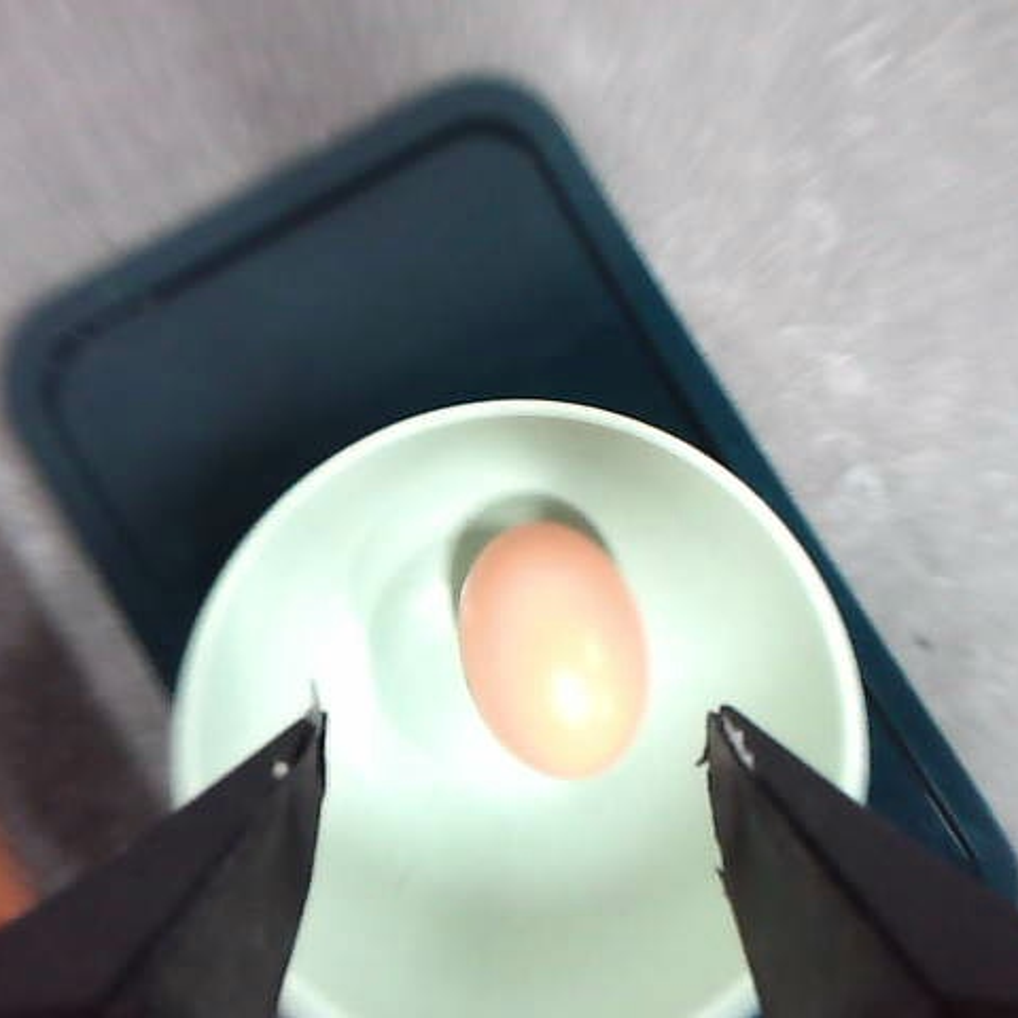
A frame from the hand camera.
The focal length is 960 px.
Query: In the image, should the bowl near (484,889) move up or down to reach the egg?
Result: Up
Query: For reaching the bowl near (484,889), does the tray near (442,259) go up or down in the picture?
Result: Down
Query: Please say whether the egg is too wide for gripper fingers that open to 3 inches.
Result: Nope
